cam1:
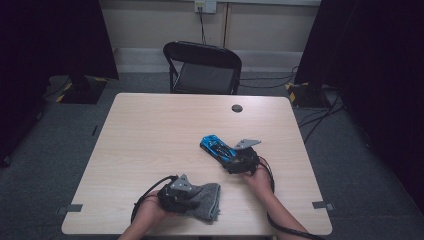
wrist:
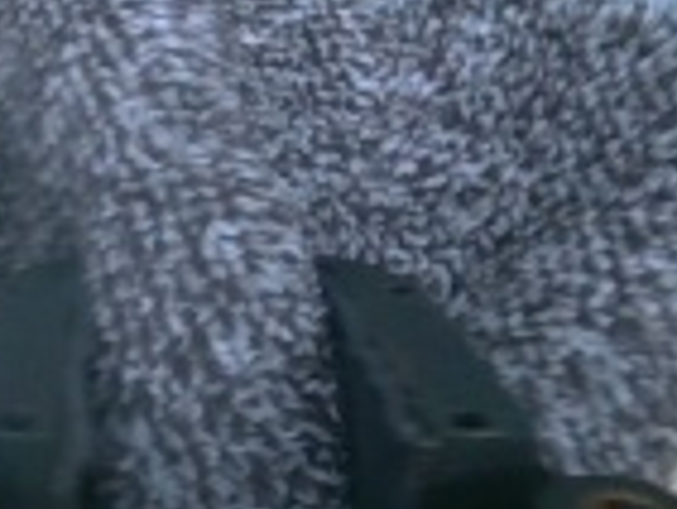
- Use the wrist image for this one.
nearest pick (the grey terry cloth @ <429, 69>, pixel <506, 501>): Pixel <506, 501>.
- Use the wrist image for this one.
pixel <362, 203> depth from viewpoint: 11cm.
